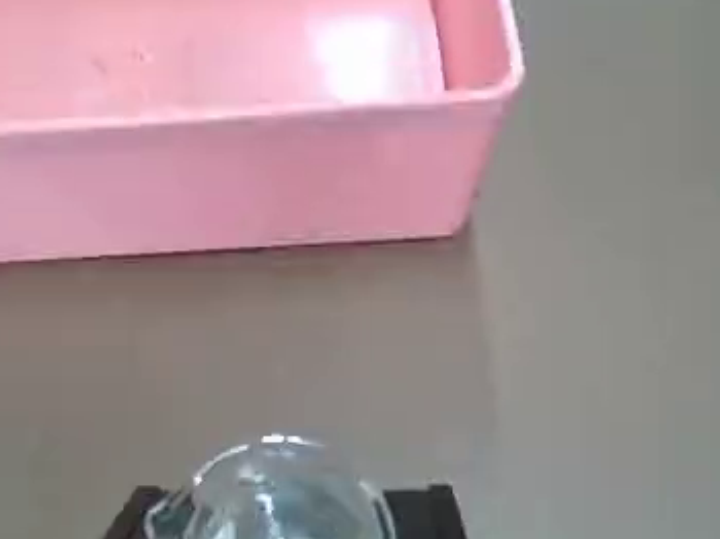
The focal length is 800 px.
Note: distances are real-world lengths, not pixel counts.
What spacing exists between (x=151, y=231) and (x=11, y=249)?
0.204 ft

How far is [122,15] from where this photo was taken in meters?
0.416

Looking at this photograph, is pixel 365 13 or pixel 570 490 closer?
pixel 570 490

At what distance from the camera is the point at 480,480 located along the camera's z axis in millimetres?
297

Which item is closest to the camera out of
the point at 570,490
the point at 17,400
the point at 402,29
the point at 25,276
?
the point at 570,490

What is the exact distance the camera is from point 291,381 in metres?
0.318

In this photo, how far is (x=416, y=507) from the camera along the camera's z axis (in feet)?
0.438

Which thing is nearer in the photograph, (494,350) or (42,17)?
(494,350)

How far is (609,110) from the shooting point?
1.248ft

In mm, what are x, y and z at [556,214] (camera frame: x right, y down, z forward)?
(86, -24, 353)

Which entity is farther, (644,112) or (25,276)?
(644,112)

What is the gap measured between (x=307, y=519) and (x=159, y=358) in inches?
8.10

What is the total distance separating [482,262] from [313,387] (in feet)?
0.297

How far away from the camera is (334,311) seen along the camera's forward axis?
0.332 meters

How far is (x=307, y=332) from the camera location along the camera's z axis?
32.8 centimetres

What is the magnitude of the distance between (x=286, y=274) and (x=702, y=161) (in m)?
0.196

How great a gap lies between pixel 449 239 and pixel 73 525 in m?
0.190

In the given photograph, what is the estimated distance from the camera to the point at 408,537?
0.411 ft

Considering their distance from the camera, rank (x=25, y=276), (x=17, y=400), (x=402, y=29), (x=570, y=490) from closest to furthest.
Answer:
(x=570, y=490) < (x=17, y=400) < (x=25, y=276) < (x=402, y=29)

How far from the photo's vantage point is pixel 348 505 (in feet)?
0.422

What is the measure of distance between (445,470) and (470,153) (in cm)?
11.8

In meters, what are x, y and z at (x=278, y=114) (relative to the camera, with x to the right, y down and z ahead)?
(-0.026, -0.050, 0.255)

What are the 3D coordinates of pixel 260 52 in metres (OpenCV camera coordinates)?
(-0.050, -0.109, 0.400)
